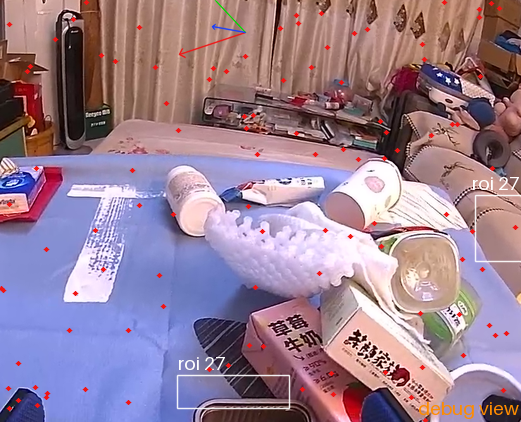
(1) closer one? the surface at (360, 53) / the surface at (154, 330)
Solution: That's the surface at (154, 330).
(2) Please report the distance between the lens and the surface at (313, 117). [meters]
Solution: It's about 2.65 m away.
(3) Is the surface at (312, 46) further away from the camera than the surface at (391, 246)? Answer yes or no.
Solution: Yes
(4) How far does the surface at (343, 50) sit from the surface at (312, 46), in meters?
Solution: It's about 0.24 m.
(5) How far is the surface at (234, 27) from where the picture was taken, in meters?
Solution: It's 2.68 m away.
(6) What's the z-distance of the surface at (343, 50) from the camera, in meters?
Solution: Roughly 2.78 m.
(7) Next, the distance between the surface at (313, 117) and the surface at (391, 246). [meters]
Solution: Just about 2.52 m.
